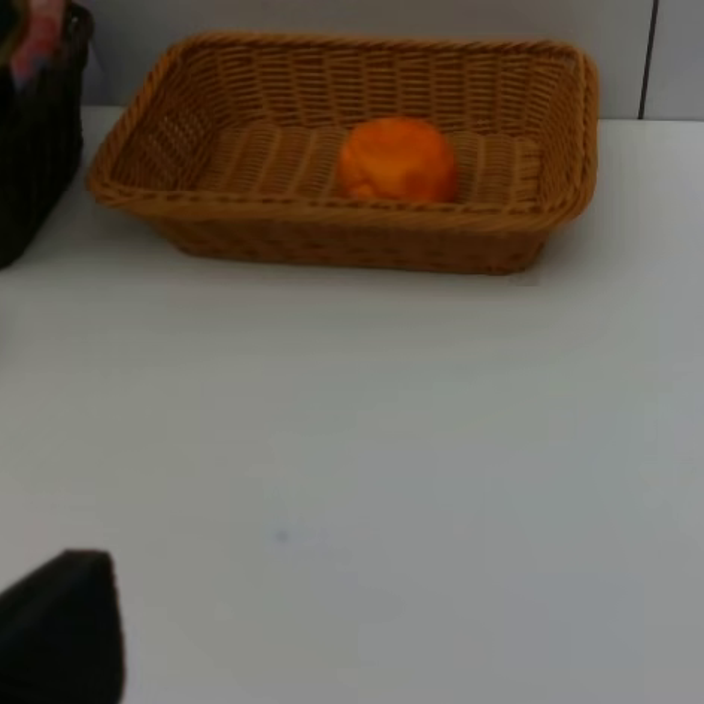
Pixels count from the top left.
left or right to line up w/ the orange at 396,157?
left
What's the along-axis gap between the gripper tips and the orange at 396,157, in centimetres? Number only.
44.0
